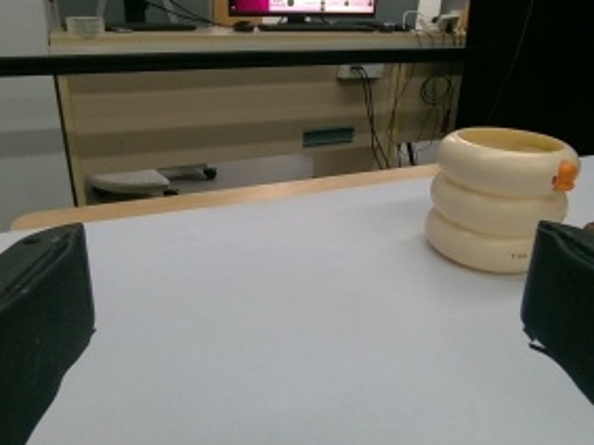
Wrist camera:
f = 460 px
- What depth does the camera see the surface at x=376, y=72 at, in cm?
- 164.3 cm
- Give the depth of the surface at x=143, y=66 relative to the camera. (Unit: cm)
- 105.3 cm
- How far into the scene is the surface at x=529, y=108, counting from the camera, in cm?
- 154.6 cm
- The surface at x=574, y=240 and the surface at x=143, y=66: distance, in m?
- 1.122 m
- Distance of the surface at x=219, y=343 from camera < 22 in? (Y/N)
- Y
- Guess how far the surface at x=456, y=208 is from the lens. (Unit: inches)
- 14.6 in
